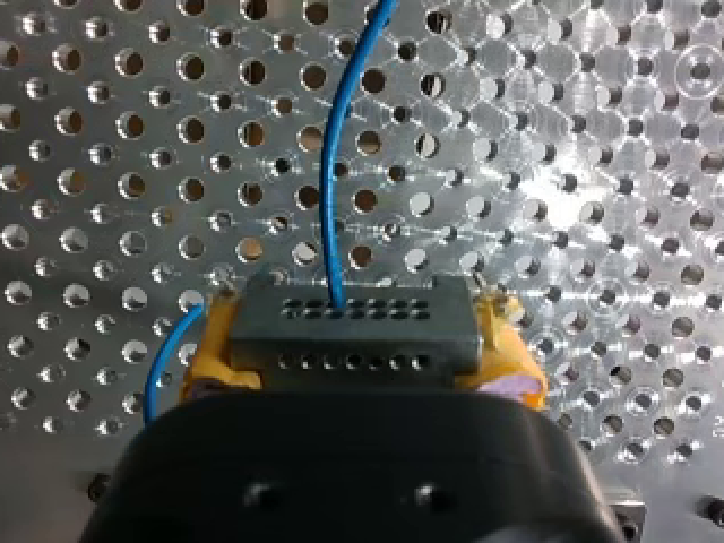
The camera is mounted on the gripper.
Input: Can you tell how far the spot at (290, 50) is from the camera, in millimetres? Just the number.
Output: 227
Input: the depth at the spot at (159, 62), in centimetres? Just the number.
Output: 22.7
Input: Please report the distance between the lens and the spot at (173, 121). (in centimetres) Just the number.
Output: 23.1
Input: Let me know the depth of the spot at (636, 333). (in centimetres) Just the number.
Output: 26.4
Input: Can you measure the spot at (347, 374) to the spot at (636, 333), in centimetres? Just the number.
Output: 18.1
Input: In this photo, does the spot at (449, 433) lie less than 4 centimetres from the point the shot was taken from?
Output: No.
